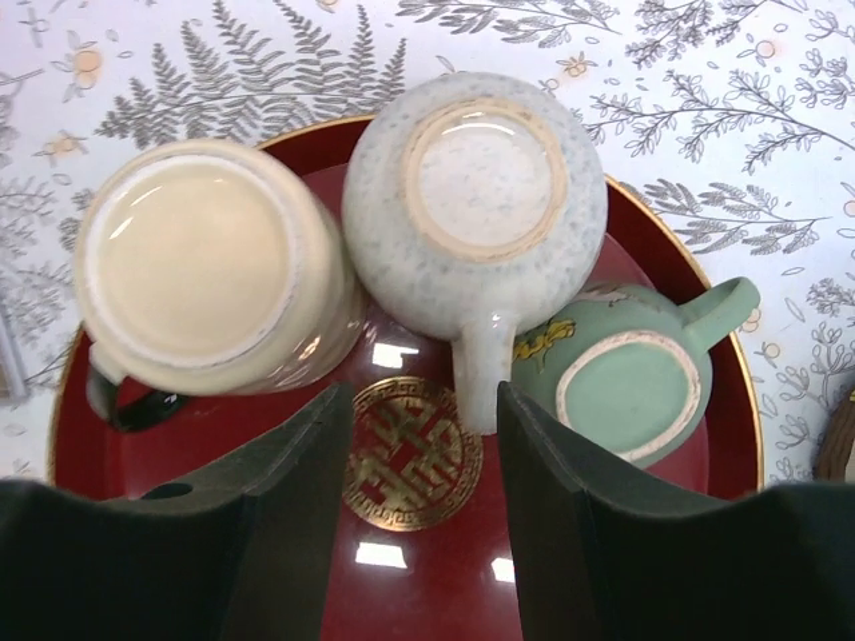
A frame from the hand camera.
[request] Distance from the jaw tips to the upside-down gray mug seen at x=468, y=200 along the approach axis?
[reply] About 2.0 in
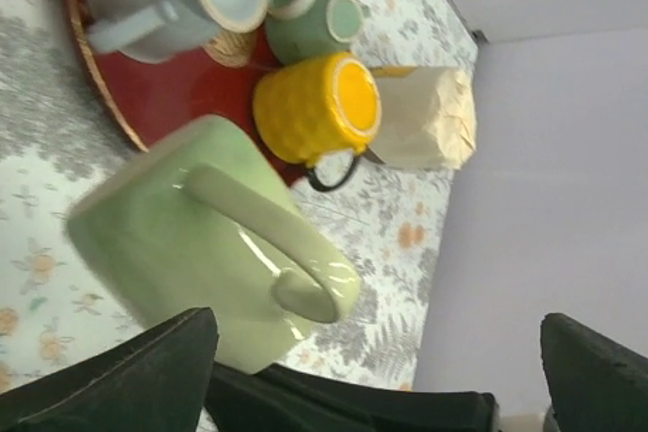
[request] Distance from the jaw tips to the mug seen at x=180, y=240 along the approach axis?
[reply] About 2.0 in
